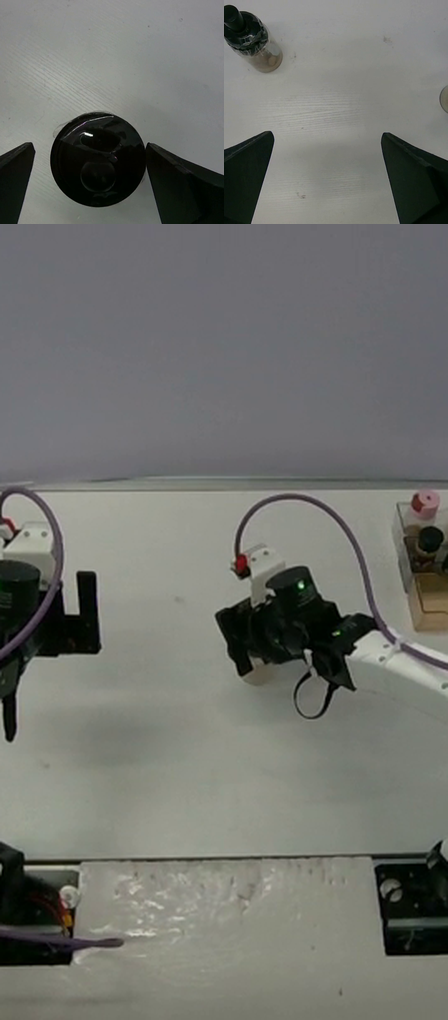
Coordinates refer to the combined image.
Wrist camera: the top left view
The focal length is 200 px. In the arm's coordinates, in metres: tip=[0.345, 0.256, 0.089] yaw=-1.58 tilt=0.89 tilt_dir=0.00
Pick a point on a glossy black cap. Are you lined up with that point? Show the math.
Glossy black cap: pixel (97, 159)
Spot straight below the gripper: (88, 146)
Offset right in the picture ~ 0.006 m
Offset up in the picture ~ -0.004 m
Picture right, in the arm's axes = (cos(yaw), sin(yaw)) = (cos(-1.58), sin(-1.58)) = (-0.009, -1.000)
Picture up, in the arm's axes = (-sin(yaw), cos(yaw)) = (1.000, -0.009)
Move = offset right * picture right + offset up * picture up = 0.006 * (-0.009, -1.000) + (-0.004) * (1.000, -0.009) = (-0.004, -0.006) m
Goal = tip + move = (0.345, 0.256) + (-0.004, -0.006) = (0.341, 0.250) m
Length of the move = sqrt((-0.004)**2 + (-0.006)**2) = 0.007 m
Lined up (within 0.02 m)? 0.007 < 0.02, so yes
